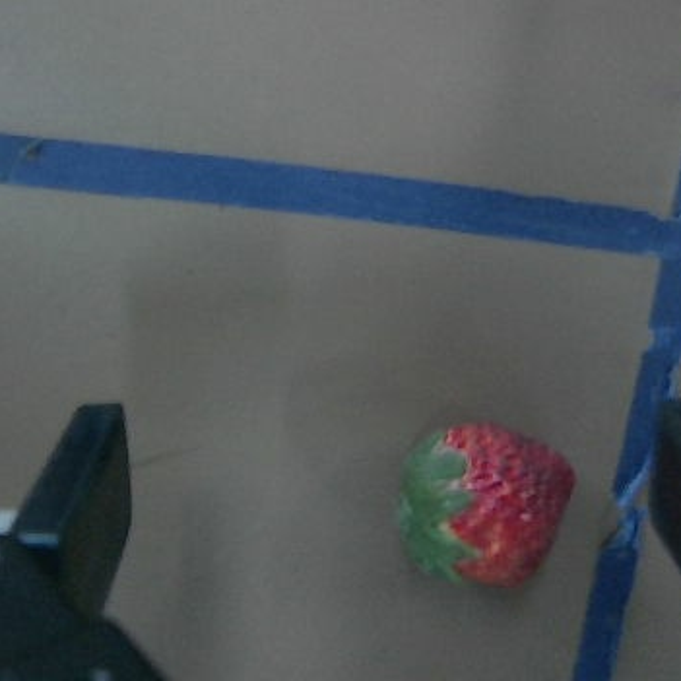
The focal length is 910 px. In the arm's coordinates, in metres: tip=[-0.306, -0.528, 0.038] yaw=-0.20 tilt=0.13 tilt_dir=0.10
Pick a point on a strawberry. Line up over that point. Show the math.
Strawberry: at (486, 487)
Going straight down, the gripper lands at: (358, 366)
Offset right in the picture ≈ 0.022 m
Offset up in the picture ≈ -0.020 m
Picture right, in the arm's axes = (cos(yaw), sin(yaw)) = (cos(-0.20), sin(-0.20)) = (0.980, -0.199)
Picture up, in the arm's axes = (-sin(yaw), cos(yaw)) = (0.199, 0.980)
Move = offset right × picture right + offset up × picture up = 0.022 × (0.980, -0.199) + (-0.020) × (0.199, 0.980) = (0.018, -0.024) m
New position = tip + move = (-0.306, -0.528) + (0.018, -0.024) = (-0.288, -0.552) m
Distance to move = √(0.018² + (-0.024)²) = 0.030 m
Lined up before the move (within 0.02 m)? 0.030 ≥ 0.02, so no
